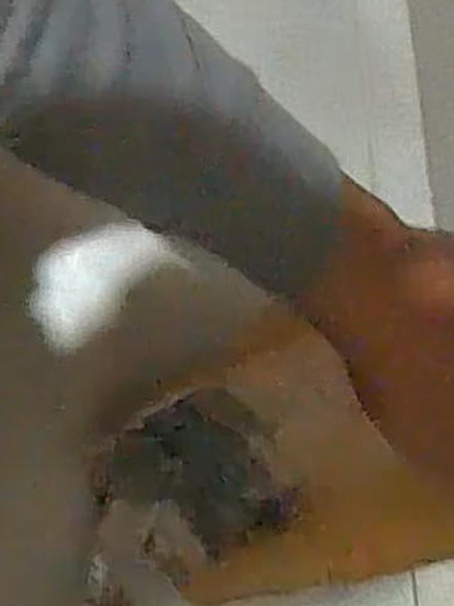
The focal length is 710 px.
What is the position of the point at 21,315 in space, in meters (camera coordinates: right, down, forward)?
(-0.150, 0.009, 0.521)

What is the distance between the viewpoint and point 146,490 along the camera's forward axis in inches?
18.86

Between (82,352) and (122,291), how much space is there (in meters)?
0.052

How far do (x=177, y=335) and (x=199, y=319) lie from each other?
2.0 centimetres

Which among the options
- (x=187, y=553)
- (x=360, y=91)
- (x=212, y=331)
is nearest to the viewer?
(x=187, y=553)

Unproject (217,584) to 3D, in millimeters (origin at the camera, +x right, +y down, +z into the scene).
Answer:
(-10, 164, 490)

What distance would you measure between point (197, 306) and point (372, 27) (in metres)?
0.311

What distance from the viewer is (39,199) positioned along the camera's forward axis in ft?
1.703

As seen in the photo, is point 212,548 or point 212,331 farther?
point 212,331

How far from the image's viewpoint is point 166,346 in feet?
1.747

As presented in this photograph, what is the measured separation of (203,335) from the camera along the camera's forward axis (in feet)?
1.752

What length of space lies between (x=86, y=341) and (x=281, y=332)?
140mm

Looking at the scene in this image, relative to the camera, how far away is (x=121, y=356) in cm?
53.0

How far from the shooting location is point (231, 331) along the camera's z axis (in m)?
0.533

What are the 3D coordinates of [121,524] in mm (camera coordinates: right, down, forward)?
(-67, 130, 475)

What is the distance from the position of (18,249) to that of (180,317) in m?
0.130

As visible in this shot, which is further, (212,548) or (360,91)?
(360,91)

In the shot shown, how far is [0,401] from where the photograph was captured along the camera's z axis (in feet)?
1.693

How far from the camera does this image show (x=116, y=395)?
0.527 metres

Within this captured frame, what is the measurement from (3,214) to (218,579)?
27.5 centimetres

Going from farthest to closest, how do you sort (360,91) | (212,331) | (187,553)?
(360,91) → (212,331) → (187,553)

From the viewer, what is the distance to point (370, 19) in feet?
2.056
